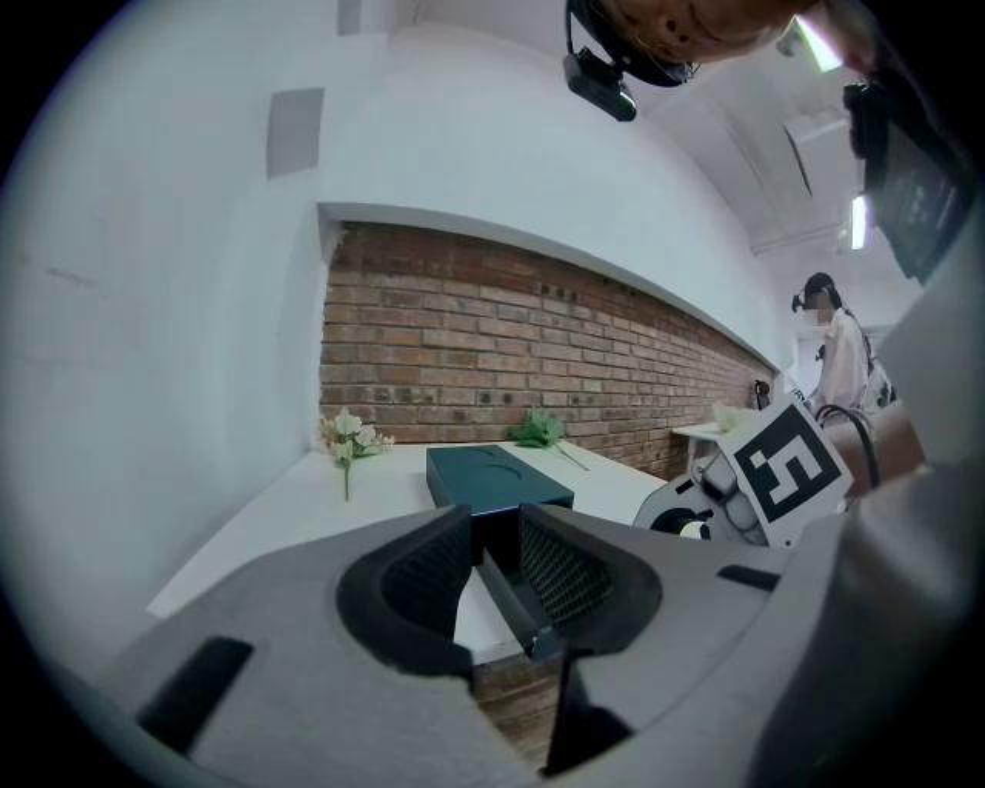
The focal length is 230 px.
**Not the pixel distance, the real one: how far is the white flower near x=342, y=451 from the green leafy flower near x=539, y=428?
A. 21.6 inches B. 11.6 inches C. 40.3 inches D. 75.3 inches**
A

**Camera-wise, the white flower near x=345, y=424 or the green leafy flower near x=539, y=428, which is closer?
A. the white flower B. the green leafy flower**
A

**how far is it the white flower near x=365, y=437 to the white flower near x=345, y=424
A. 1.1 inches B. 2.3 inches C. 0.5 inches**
B

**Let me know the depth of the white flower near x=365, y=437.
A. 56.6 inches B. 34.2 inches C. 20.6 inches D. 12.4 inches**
C

